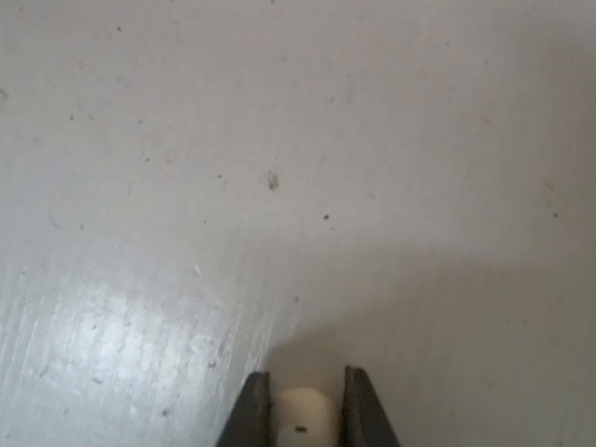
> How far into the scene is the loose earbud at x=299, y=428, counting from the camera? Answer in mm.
93mm
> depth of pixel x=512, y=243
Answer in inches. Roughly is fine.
4in
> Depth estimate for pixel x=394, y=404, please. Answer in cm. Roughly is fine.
11cm
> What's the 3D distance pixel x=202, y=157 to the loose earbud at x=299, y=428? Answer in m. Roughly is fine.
0.06m
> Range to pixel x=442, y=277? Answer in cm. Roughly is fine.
10cm
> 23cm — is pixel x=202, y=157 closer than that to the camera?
yes
